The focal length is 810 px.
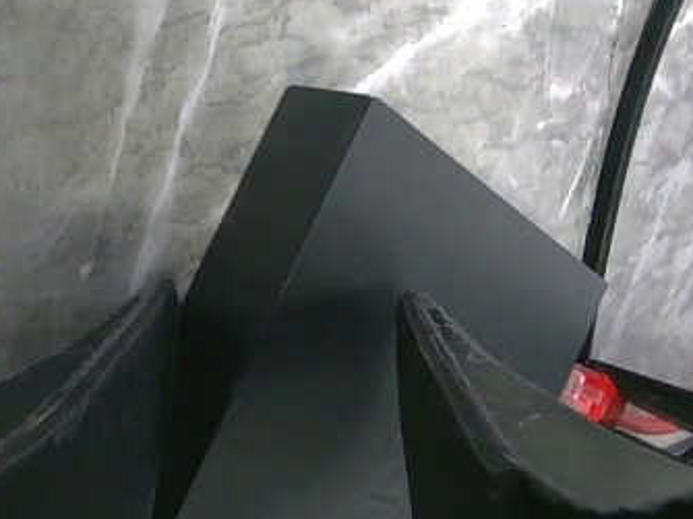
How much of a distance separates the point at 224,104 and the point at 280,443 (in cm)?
6.4

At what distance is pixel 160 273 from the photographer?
15.1 cm

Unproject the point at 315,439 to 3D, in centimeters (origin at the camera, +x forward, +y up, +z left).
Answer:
(15.7, -3.4, 0.6)

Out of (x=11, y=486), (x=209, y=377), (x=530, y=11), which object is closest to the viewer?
(x=11, y=486)

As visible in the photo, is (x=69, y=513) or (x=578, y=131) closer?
(x=69, y=513)

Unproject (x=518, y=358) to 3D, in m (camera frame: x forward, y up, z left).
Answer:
(0.195, -0.023, -0.040)

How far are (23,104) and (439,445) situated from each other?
0.083 m

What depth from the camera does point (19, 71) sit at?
4.91 inches

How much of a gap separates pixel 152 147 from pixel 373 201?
4.2 cm

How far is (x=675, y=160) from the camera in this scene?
0.270 meters

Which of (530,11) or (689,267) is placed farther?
(689,267)

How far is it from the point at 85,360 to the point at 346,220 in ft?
0.194

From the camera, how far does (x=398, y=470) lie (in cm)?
17.6

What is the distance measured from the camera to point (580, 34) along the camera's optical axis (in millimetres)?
219

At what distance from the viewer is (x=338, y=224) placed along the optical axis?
0.148 meters

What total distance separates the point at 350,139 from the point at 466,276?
1.81 inches

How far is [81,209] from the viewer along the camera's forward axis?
0.451 feet

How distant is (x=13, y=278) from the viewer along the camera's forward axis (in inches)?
5.21

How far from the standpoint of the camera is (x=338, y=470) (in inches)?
6.42

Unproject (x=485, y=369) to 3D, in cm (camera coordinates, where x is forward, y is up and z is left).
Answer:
(10.6, -1.4, -1.8)

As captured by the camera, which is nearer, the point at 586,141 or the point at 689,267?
the point at 586,141

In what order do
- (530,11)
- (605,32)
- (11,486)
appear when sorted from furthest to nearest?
(605,32) > (530,11) > (11,486)
